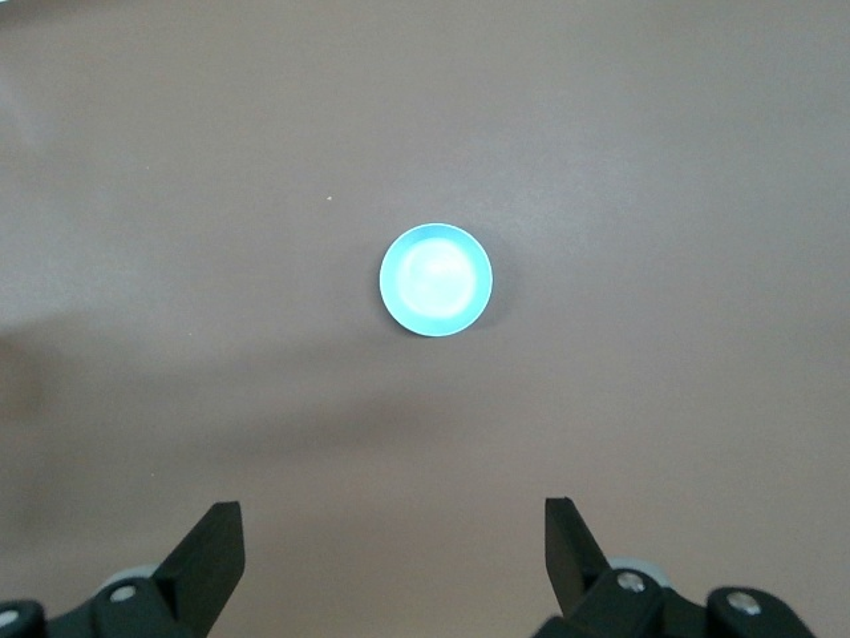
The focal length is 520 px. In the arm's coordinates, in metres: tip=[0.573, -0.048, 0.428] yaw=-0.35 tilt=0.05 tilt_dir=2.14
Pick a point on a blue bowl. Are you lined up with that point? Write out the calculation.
Blue bowl: pixel (434, 269)
Spot straight below the gripper: (430, 340)
Gap right in the picture ≈ 0.006 m
Gap up in the picture ≈ 0.082 m
Picture right, in the arm's axes = (cos(yaw), sin(yaw)) = (cos(-0.35), sin(-0.35)) = (0.939, -0.343)
Picture up, in the arm's axes = (-sin(yaw), cos(yaw)) = (0.343, 0.939)
Move = gap right * picture right + gap up * picture up = 0.006 * (0.939, -0.343) + 0.082 * (0.343, 0.939) = (0.034, 0.075) m
Target = tip + move = (0.573, -0.048) + (0.034, 0.075) = (0.607, 0.027) m
Distance to move = sqrt(0.034^2 + 0.075^2) = 0.082 m
Lined up (within 0.02 m)? 0.082 >= 0.02, so no
